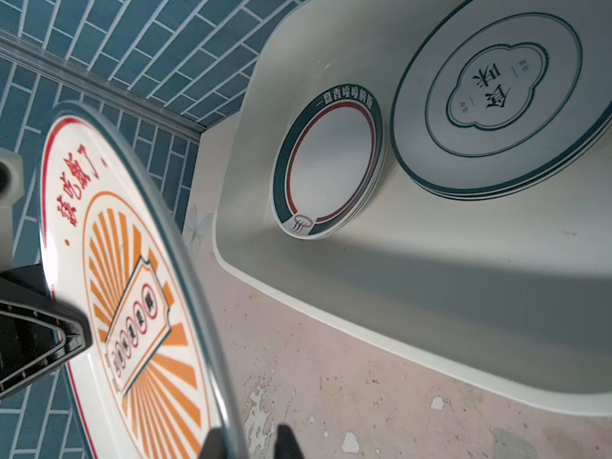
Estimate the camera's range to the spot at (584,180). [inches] 12.2 in
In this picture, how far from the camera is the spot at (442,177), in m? 0.364 m
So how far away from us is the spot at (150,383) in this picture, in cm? 13.6 cm
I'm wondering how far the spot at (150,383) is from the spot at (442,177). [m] 0.304 m
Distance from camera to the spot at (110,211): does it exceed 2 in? yep
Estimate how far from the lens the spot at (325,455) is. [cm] 40.4 cm
